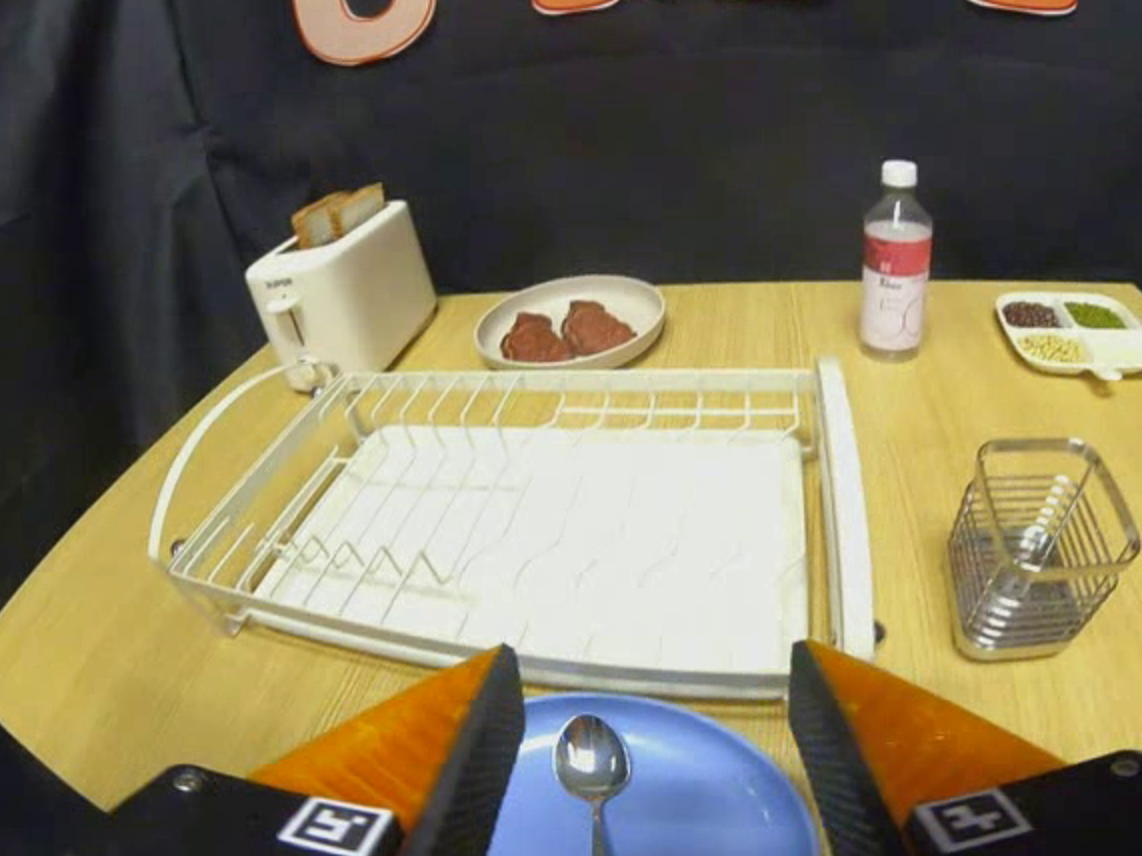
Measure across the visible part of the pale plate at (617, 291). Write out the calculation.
True size ≈ 19.0 cm
Opposite edges: (481, 322), (663, 322)
Apparent size = 663 - 481 = 182 px
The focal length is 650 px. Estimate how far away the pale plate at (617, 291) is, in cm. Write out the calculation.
Depth = focal length · true size / apparent size = 650 · 19.0 / 182 = 67.9 cm
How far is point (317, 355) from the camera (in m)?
0.57
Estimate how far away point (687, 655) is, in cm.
31.4
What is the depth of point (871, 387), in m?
0.52
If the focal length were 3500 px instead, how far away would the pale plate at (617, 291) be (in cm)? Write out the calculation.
Depth = focal length · true size / apparent size = 3500 · 19.0 / 182 = 365.4 cm
